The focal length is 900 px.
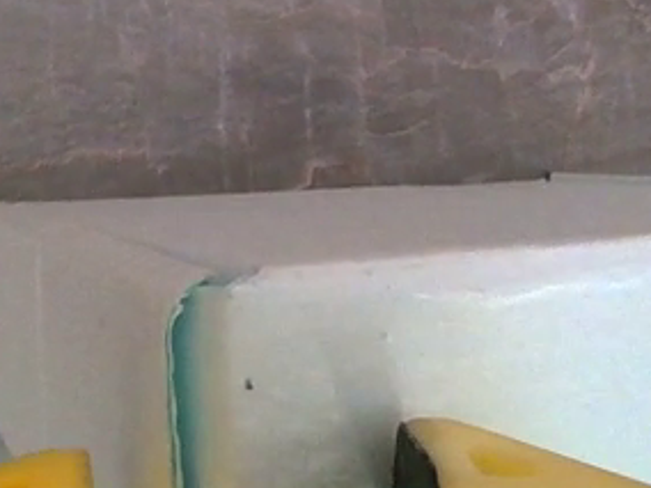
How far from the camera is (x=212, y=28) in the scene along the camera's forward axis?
18.5cm

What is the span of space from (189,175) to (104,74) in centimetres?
2.9

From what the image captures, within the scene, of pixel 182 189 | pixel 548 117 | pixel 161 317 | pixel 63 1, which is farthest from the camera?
pixel 548 117

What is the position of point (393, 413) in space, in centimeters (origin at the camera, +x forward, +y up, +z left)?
(9.6, -1.7, -0.7)

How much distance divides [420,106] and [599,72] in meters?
0.06

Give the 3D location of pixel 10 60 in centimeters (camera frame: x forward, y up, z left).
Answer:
(16.4, 3.5, 6.0)

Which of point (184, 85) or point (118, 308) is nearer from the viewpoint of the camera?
point (118, 308)

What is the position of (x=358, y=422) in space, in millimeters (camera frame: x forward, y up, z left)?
(94, -18, -3)

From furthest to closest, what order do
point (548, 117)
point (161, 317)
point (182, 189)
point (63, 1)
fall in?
point (548, 117) → point (182, 189) → point (63, 1) → point (161, 317)

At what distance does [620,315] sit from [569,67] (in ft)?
0.49

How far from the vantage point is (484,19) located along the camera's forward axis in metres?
0.22

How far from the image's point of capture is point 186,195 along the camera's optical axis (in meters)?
0.19

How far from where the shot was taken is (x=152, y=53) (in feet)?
0.59

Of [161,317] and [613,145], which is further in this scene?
[613,145]

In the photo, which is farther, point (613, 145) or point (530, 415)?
point (613, 145)

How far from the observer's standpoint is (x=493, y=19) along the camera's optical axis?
225 millimetres

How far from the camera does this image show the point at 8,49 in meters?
0.16

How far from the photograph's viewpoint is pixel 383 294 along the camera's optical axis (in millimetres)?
93

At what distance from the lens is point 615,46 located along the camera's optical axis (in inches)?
9.85

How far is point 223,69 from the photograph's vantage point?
18.9 cm
